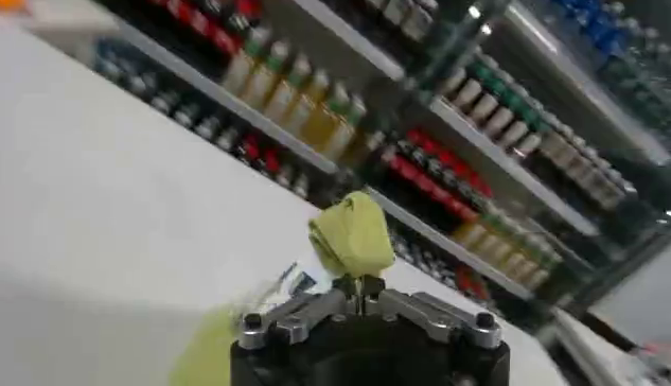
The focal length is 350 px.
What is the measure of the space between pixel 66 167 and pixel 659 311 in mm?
3278

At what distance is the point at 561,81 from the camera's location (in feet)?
3.949

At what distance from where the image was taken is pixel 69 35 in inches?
24.33

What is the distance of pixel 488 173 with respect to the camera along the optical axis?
1539 mm

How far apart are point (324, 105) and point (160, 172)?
729mm

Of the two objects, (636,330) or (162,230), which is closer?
(162,230)

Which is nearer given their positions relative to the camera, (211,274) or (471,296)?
(211,274)

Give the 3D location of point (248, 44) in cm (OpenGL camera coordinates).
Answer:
(-24.6, 42.3, -99.7)

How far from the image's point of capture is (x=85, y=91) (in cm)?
46.2

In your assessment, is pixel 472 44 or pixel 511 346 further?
pixel 472 44

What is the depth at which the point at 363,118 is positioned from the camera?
1127 mm

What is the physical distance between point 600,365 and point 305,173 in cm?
114.5

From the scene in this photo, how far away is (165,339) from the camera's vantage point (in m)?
0.272

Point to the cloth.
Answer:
[352, 235]

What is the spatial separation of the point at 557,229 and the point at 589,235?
0.492ft

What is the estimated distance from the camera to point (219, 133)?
3.788 ft

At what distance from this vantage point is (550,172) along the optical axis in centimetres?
126.8

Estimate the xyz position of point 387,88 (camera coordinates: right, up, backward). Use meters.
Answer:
(0.165, 0.331, -1.112)
